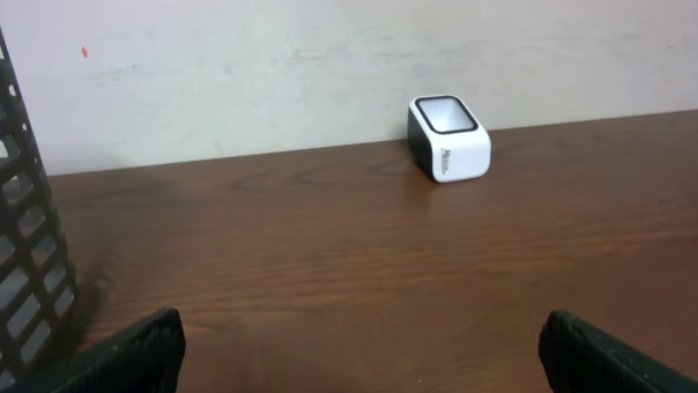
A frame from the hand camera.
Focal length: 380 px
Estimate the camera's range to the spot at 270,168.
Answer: 0.55 m
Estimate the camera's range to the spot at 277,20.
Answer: 0.51 m
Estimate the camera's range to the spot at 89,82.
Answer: 0.50 m
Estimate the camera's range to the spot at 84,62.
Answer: 0.48 m
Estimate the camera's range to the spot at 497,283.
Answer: 0.35 m
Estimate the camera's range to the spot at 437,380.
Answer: 0.26 m
